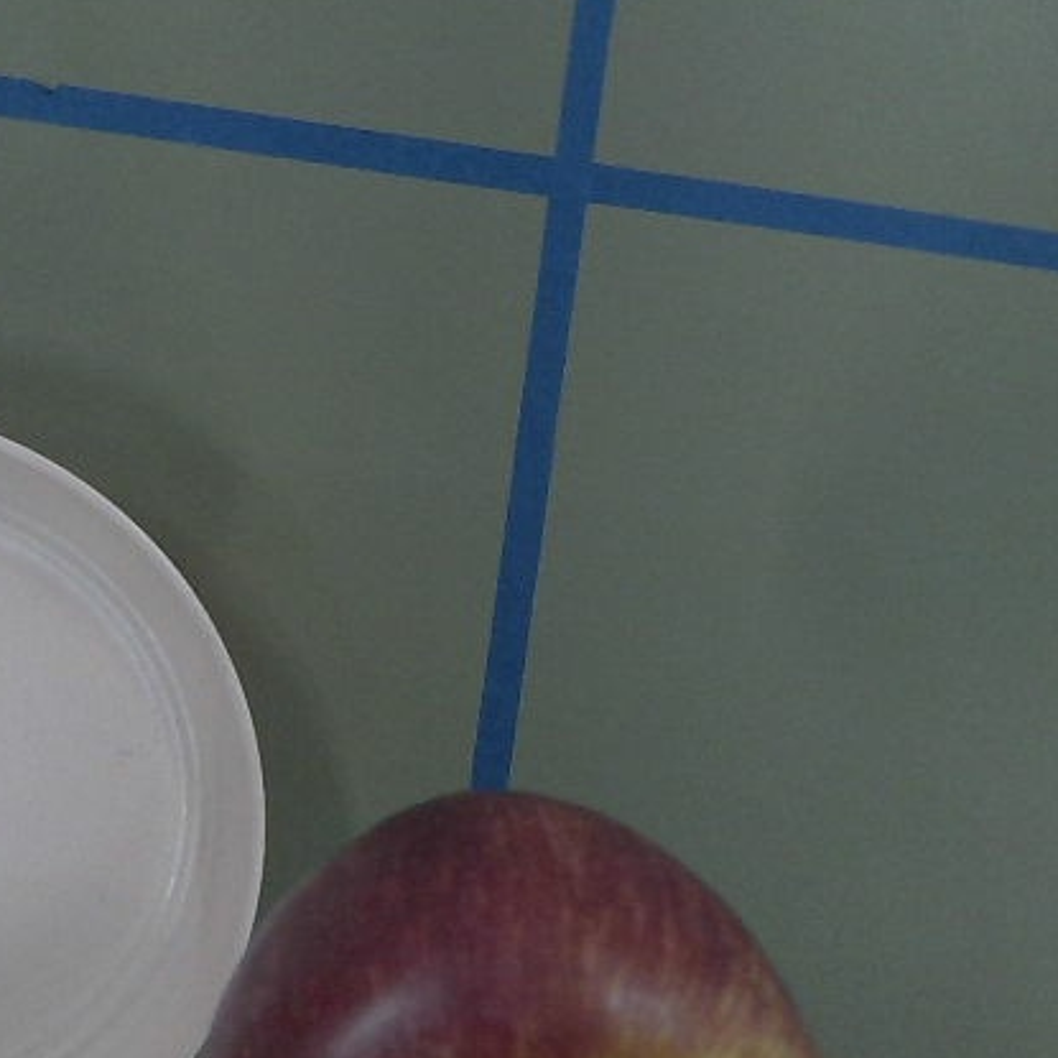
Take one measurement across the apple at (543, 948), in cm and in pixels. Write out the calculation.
Actual size: about 7.1 cm
Edge pixels: (248, 948), (760, 948)
Size in pixels = 760 - 248 = 512 px
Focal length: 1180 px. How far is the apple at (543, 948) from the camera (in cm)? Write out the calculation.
Distance = focal length * actual size / size in pixels = 1180 * 7.1 / 512 = 16.4 cm
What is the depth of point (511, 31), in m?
0.307
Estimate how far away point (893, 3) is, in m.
0.311
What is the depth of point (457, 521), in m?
0.314
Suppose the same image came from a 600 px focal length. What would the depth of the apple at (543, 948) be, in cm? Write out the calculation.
Distance = focal length * actual size / size in pixels = 600 * 7.1 / 512 = 8.3 cm
